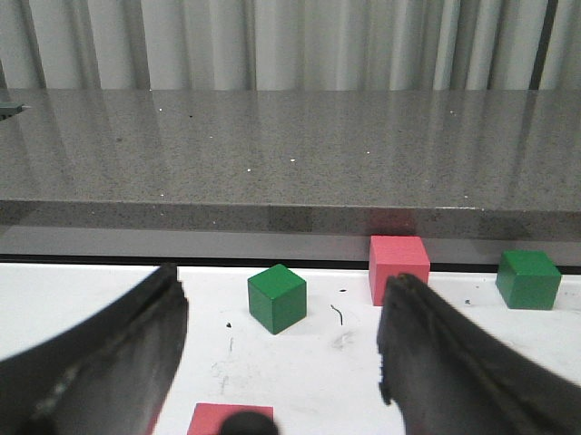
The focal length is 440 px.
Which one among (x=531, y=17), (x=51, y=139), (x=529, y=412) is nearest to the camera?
(x=529, y=412)

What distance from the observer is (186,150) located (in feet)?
2.41

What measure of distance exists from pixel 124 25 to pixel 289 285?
918 millimetres

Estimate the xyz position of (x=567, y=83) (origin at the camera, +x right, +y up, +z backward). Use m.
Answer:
(0.679, 0.279, -1.101)

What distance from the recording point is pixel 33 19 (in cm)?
111.2

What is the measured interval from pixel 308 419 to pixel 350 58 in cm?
89.3

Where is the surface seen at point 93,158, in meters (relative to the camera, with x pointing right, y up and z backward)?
(-0.312, 0.062, -0.708)

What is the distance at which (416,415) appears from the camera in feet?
0.31

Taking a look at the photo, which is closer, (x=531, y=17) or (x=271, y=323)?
(x=271, y=323)

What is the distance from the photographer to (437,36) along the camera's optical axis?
3.533 ft

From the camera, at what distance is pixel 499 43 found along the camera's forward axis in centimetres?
109.2

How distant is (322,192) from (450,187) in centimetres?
17.0

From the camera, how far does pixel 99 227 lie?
0.59 metres

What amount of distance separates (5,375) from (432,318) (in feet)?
0.24

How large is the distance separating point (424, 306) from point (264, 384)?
1.222 ft

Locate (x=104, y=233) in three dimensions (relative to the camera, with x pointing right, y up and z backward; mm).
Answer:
(-247, -48, -593)

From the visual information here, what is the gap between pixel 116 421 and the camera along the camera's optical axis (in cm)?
8.0

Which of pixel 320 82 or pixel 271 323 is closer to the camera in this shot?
pixel 271 323

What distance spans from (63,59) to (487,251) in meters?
1.10

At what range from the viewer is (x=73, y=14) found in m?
1.13

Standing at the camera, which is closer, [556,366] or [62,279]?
[556,366]

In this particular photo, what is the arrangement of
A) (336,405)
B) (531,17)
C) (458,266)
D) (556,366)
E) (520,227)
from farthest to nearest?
(531,17) > (458,266) > (520,227) > (556,366) > (336,405)

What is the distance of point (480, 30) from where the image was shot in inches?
41.61
